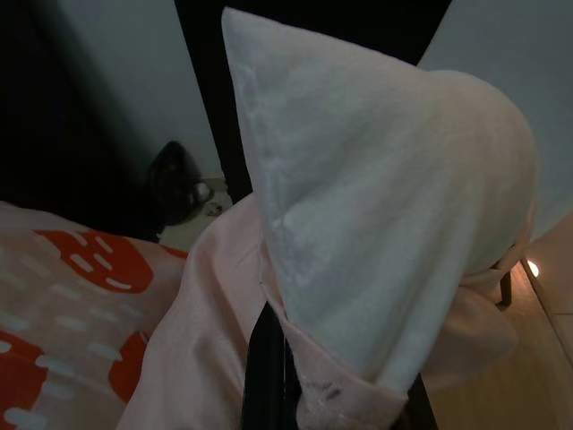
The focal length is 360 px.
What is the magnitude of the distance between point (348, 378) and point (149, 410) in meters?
0.10

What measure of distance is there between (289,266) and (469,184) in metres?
0.04

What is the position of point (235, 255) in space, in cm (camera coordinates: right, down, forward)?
(-2.1, 1.8, 14.6)

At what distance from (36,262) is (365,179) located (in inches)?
9.69

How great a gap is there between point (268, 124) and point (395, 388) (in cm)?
5.2

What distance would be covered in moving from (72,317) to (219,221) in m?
0.12

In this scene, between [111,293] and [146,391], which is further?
[111,293]

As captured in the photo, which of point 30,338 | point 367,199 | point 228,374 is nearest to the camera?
point 367,199

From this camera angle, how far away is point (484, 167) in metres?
0.07

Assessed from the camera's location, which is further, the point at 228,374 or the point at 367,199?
the point at 228,374

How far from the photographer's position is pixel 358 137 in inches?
2.56

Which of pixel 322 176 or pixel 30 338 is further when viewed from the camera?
pixel 30 338

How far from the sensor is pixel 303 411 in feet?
0.21

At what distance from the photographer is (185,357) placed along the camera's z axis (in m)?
0.12

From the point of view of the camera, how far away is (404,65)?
0.246ft

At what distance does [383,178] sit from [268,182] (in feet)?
0.07

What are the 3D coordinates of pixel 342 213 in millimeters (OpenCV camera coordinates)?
(10, 1, 64)

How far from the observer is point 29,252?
23.5cm

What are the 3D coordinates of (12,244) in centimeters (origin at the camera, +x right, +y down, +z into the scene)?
(-17.7, 2.2, 23.3)

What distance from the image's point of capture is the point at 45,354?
0.20 meters

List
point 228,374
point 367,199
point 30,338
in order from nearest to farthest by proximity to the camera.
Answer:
point 367,199, point 228,374, point 30,338

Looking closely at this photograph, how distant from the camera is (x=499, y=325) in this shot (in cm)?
11.9

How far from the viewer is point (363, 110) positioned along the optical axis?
0.213 ft
